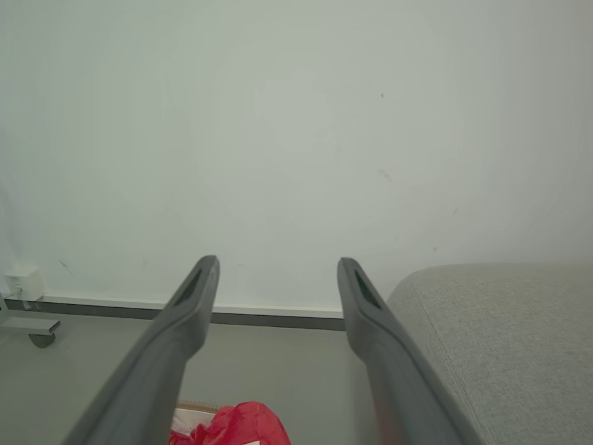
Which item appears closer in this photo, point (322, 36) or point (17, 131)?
point (322, 36)

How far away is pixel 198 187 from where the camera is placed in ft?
2.375

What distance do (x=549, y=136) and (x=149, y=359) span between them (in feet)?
2.594

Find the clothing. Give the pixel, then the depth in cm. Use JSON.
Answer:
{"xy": [243, 423], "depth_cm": 42.1}

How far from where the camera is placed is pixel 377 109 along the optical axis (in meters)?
0.630

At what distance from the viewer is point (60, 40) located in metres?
0.636

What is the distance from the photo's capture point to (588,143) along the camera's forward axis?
0.607 metres

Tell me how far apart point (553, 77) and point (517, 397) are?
60.3 centimetres

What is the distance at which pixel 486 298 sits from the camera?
0.376 m

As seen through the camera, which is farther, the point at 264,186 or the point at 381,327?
the point at 264,186

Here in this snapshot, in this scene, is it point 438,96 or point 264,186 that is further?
point 264,186

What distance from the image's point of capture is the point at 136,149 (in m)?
0.704

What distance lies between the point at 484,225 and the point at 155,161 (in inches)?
30.34

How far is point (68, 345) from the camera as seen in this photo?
774 millimetres

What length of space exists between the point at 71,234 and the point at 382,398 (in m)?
0.982

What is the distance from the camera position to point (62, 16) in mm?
620

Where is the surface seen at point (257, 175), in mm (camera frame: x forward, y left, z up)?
(700, 92, 108)

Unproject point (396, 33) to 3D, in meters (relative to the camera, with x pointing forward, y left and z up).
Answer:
(0.582, -0.184, 0.349)
